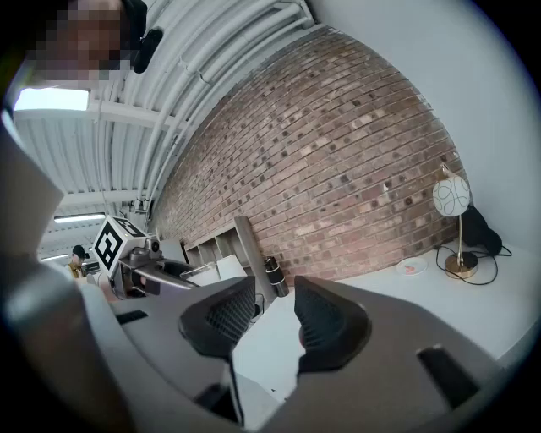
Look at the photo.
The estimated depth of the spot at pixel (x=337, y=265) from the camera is 65.2cm.
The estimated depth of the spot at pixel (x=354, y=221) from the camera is 59.4cm.
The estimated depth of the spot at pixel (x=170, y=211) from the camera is 175.2cm.
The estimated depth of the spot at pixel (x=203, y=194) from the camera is 119.6cm.
